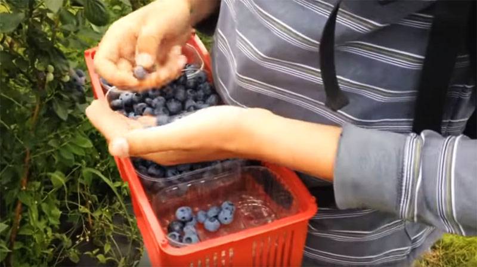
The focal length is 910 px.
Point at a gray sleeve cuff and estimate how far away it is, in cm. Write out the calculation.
Pixel: (368, 169)
Opposite edges: (365, 208), (371, 130)
Size in pixels = sqrt((371 - 365)**2 + (208 - 130)**2) = 78 px
Real size ~ 8.7 cm
Distance = focal length * real size / size in pixels = 910 * 8.7 / 78 = 101.5 cm
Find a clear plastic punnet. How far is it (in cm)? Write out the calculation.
Pixel: (230, 188)
Opposite edges: (151, 202), (296, 196)
Size in pixels = sqrt((296 - 151)**2 + (202 - 196)**2) = 145 px
Real size ~ 18.9 cm
Distance = focal length * real size / size in pixels = 910 * 18.9 / 145 = 118.6 cm
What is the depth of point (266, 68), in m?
1.128
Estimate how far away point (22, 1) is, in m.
1.384
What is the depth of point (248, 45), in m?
1.139
